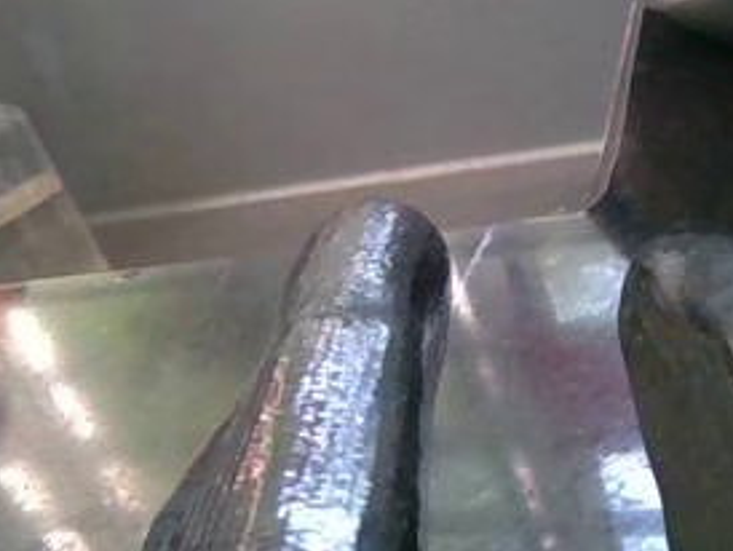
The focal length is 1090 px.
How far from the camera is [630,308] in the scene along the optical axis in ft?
0.31

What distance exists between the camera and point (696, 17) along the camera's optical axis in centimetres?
17.2

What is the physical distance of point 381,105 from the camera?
2.041ft

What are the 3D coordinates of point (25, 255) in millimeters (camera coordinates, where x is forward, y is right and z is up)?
(637, -202, 13)

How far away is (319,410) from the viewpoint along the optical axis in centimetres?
6.7

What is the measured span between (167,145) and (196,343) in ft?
1.75

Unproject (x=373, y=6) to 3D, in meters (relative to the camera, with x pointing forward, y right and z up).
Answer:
(0.582, 0.003, 0.148)

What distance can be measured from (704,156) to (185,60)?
0.52 metres

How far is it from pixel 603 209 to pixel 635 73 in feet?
0.13

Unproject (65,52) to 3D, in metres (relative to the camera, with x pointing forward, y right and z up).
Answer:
(0.668, -0.188, 0.140)

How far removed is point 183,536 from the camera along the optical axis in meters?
0.06

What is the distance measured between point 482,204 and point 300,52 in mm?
140

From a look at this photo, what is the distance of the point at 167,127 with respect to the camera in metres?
0.68

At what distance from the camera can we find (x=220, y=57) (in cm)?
63.5

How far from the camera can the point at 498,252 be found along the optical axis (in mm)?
167

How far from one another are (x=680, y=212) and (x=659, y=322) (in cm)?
7.7

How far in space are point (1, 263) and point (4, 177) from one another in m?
0.05

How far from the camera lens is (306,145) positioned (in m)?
0.66
